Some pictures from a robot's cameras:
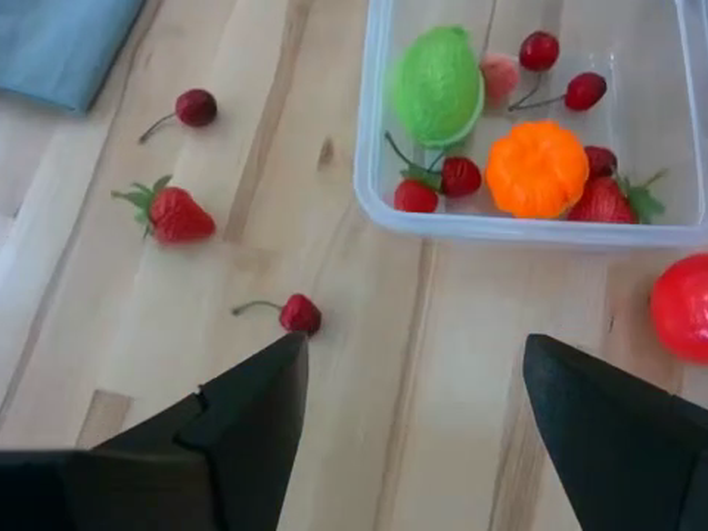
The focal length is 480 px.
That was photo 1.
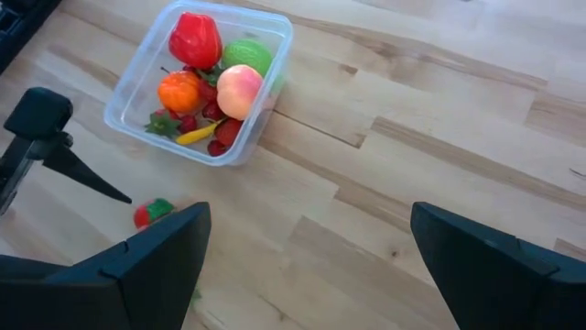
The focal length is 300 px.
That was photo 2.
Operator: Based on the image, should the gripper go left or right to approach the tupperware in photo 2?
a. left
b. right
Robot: a.
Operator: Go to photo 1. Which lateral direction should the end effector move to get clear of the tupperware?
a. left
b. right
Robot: a.
